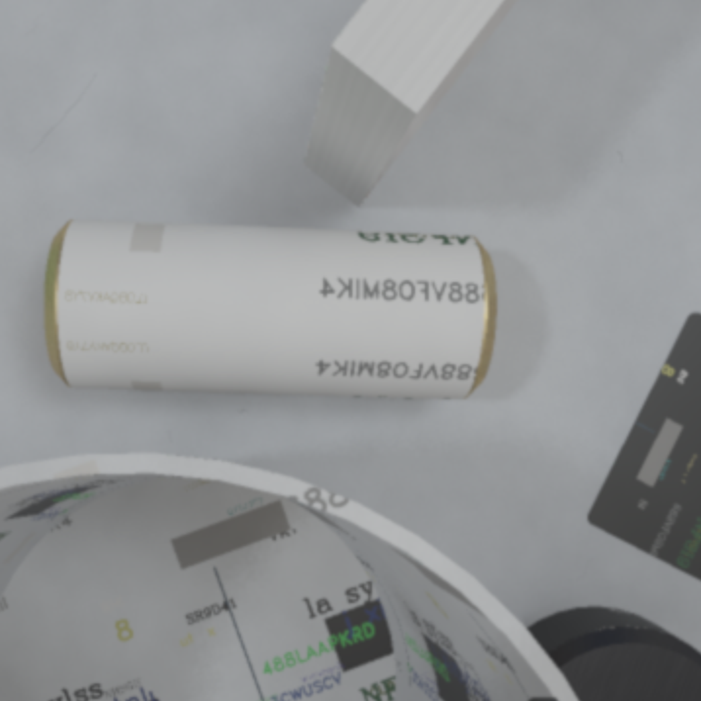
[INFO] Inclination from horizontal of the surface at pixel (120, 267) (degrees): 20
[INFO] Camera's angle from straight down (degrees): 7
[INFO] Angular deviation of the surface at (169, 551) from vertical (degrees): 90
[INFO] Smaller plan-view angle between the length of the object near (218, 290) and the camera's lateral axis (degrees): 2
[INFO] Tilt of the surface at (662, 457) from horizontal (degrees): 0
